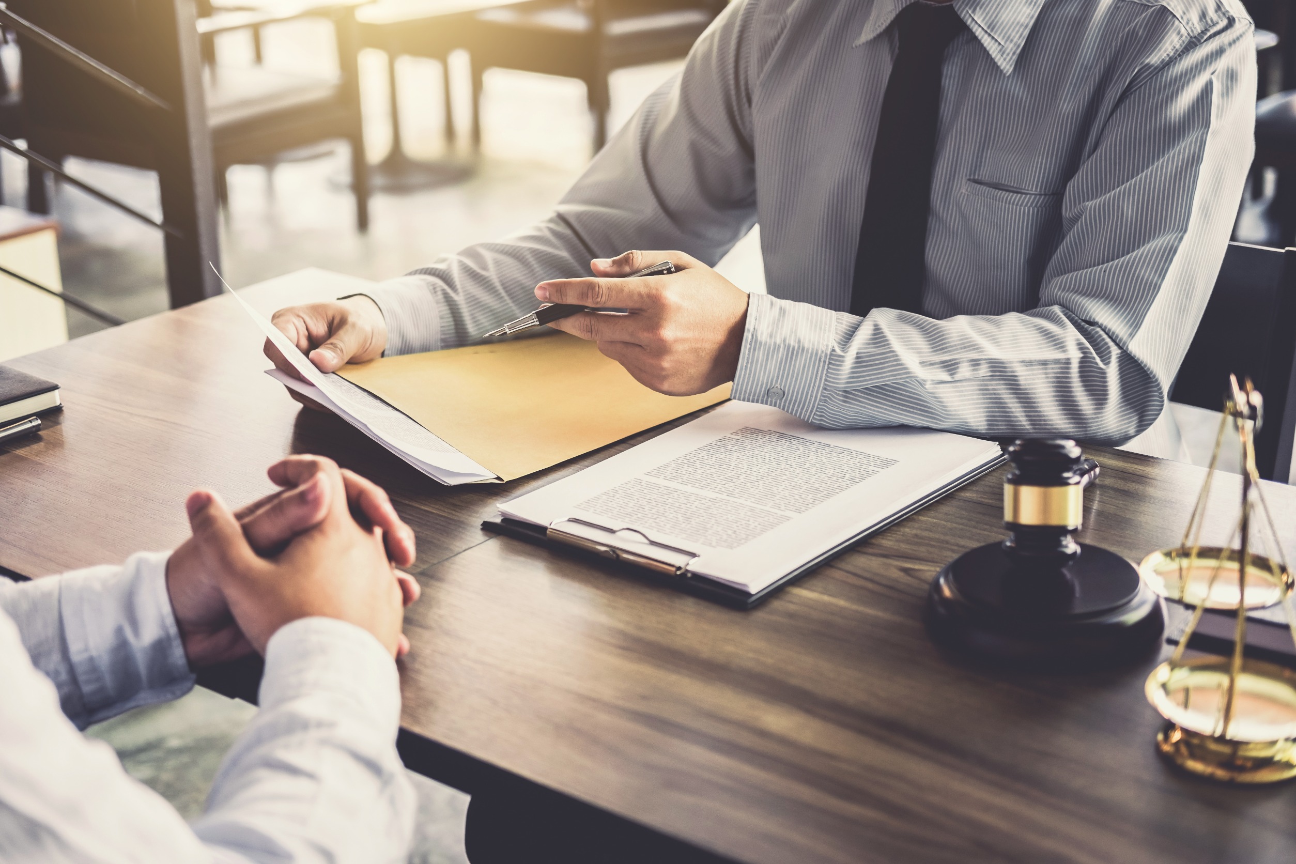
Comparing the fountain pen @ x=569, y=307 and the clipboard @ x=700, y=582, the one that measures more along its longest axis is the clipboard.
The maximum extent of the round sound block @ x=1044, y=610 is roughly 11.8 cm.
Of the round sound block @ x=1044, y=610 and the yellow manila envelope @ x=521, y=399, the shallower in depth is the round sound block.
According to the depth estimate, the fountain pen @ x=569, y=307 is 113.1 cm from the camera.
